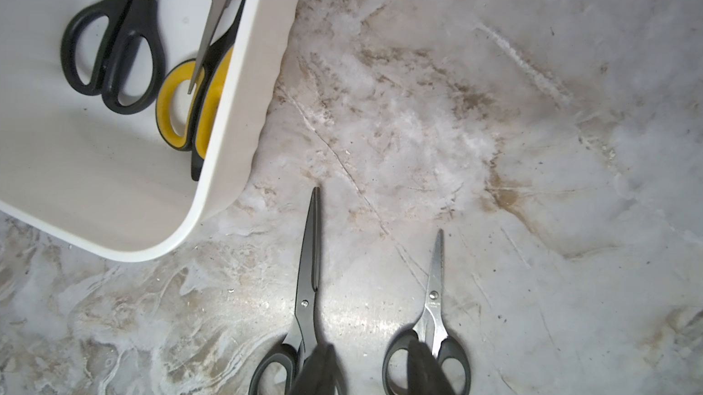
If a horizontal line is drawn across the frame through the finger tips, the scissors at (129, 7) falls above it.
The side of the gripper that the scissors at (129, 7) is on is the left.
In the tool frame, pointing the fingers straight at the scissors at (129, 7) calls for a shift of 6.4 inches left and 3.8 inches up.
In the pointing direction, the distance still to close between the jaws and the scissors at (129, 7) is 6.5 inches.
